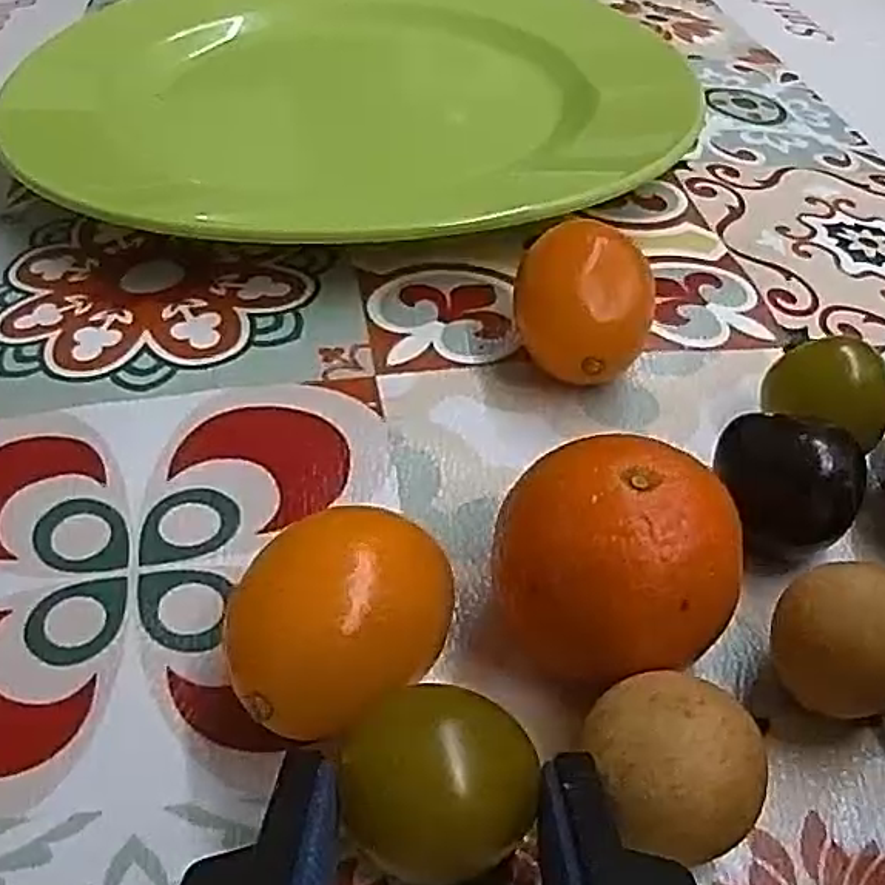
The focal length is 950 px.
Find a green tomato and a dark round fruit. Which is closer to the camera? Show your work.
Green tomato: at (434, 774), depth ≈ 11.9 cm
Dark round fruit: at (794, 475), depth ≈ 15.9 cm
Depths: 11.9 < 15.9
Closer: green tomato
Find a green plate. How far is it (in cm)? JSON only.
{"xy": [323, 99], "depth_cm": 27.8}
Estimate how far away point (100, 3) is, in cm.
36.4
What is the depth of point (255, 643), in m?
0.129
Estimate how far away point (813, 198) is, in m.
0.266
